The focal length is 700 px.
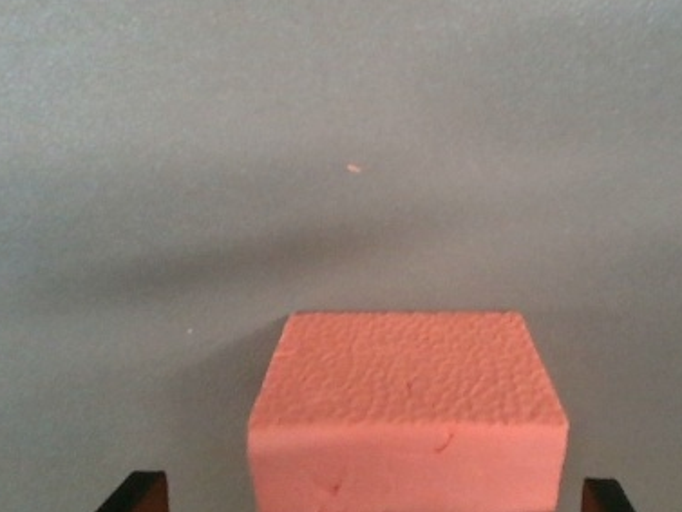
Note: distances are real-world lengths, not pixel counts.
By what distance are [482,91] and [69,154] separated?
10.1cm

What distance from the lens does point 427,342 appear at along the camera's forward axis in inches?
6.39

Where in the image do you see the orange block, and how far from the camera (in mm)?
(409, 489), 129 mm

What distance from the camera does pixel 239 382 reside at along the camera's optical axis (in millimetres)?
190

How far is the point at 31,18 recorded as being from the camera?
17.0 cm

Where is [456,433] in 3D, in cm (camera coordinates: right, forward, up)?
(2.1, 12.6, -3.2)

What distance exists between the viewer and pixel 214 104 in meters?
0.171

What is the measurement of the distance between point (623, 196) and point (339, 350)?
8.0 centimetres

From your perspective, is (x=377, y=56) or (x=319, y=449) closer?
(x=319, y=449)

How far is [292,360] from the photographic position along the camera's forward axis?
15.6 centimetres

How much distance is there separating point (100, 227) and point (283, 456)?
8.4cm

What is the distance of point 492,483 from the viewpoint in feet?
0.417

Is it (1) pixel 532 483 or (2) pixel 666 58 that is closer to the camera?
(1) pixel 532 483

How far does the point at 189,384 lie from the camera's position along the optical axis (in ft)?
0.628

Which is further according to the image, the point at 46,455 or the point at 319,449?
the point at 46,455

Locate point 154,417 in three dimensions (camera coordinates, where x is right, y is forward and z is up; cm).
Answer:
(-4.9, 19.5, -4.3)

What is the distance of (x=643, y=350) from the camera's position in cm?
17.9

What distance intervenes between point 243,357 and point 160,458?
3.8 cm
